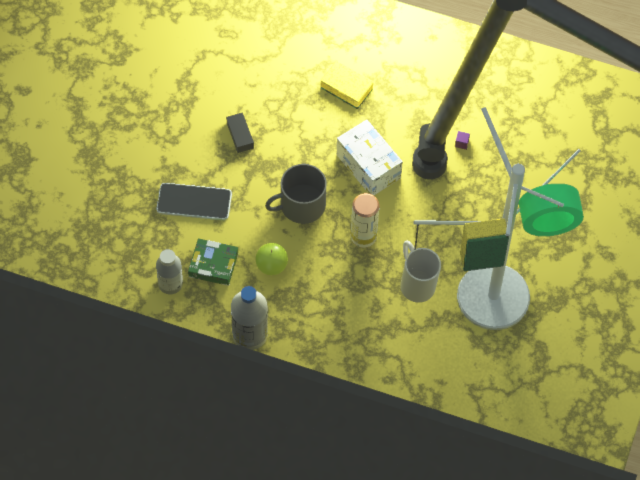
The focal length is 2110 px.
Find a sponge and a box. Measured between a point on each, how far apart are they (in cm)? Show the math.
Sponge: at (346, 84), depth ≈ 437.2 cm
Box: at (369, 158), depth ≈ 424.6 cm
Gap across the image ≈ 16.5 cm
Depth gap = 437.2 - 424.6 = 12.6 cm
Distance = √(gap across the image² + depth gap²) = √(16.5² + 12.6²) = 20.8 cm
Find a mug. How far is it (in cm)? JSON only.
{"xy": [419, 273], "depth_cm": 403.7}
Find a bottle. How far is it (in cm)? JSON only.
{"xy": [169, 272], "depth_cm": 409.3}
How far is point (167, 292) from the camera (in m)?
4.162
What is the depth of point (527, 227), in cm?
382.1
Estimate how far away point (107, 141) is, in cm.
433.2
